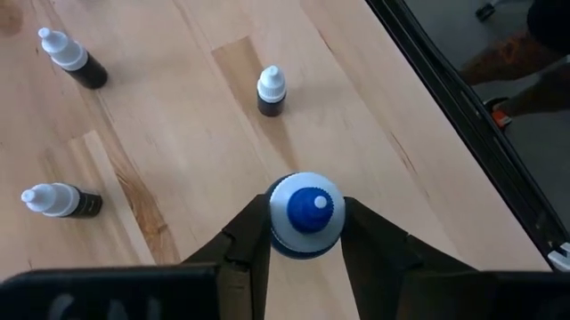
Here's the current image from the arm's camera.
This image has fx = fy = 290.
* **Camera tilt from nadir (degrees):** 14
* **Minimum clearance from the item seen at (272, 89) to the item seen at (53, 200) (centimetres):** 11
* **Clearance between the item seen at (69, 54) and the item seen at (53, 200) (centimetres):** 7
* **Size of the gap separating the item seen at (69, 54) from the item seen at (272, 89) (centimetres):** 10
